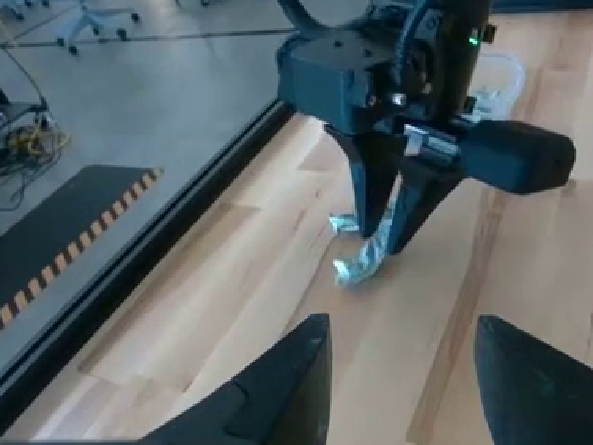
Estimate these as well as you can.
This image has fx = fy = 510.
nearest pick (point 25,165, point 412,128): point 412,128
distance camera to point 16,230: 2267 mm
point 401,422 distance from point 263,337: 104 mm
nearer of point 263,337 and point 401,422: point 401,422
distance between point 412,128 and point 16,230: 2341 mm
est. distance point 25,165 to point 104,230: 913 mm
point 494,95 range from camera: 399 mm
